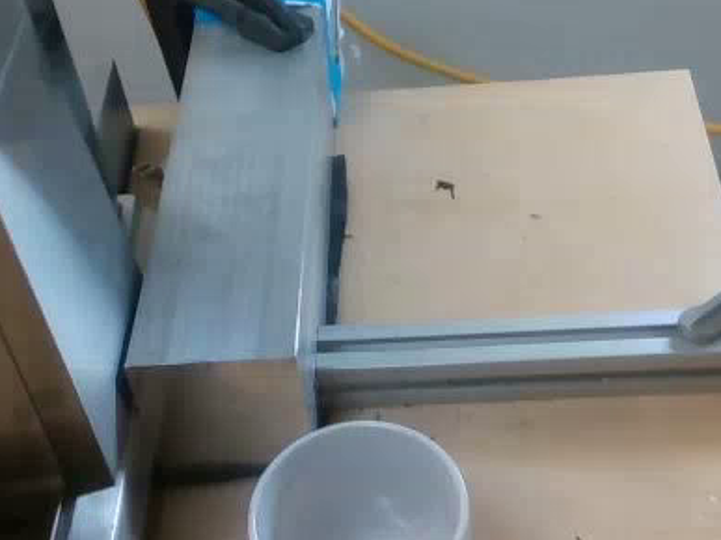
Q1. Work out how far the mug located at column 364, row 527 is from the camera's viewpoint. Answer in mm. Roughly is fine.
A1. 462 mm

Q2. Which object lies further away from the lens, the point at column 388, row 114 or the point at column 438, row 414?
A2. The point at column 388, row 114

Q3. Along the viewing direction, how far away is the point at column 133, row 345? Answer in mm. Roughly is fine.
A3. 493 mm

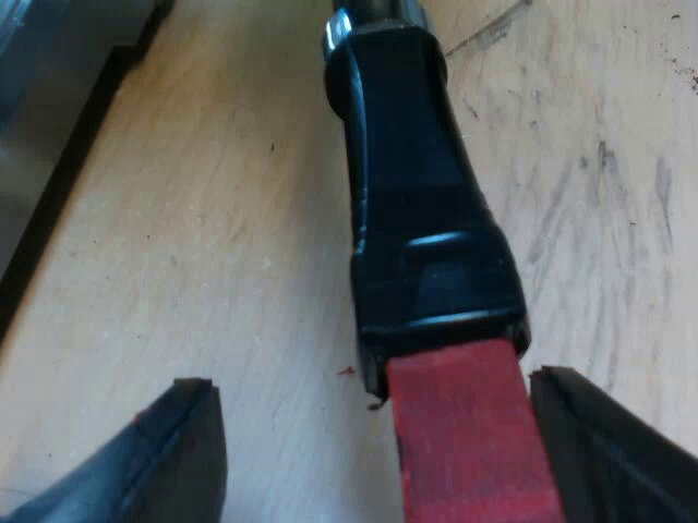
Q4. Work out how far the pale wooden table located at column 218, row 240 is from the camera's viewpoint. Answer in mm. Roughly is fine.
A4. 257 mm

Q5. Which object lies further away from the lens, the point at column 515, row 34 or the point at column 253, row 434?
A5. The point at column 515, row 34

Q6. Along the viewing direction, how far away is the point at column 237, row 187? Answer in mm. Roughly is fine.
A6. 268 mm

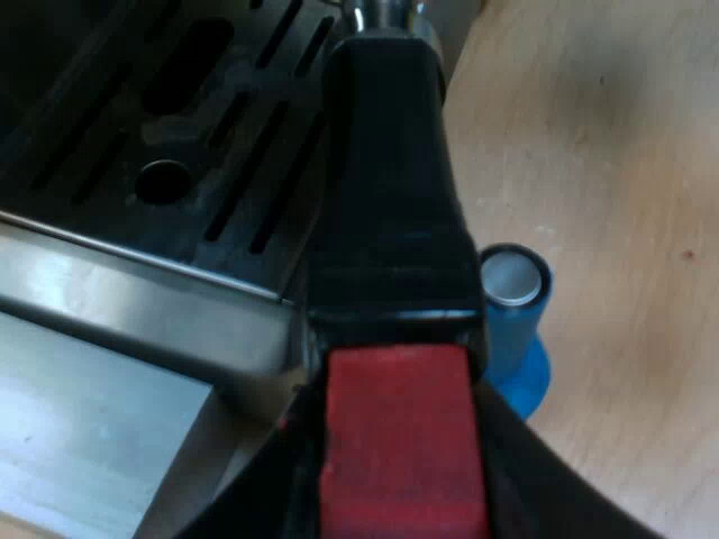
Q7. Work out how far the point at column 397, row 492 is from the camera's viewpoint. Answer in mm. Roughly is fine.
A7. 80 mm

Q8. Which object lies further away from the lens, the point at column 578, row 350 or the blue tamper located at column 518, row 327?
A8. The point at column 578, row 350

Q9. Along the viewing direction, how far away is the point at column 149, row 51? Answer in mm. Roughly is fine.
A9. 266 mm

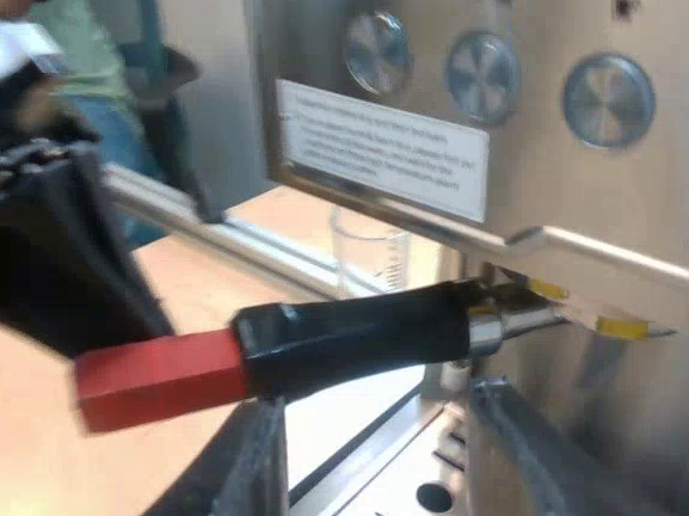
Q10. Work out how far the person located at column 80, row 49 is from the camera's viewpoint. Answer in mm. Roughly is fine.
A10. 1239 mm

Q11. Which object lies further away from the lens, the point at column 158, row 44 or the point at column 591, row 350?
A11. The point at column 158, row 44

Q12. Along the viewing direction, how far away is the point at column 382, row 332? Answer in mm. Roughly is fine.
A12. 240 mm

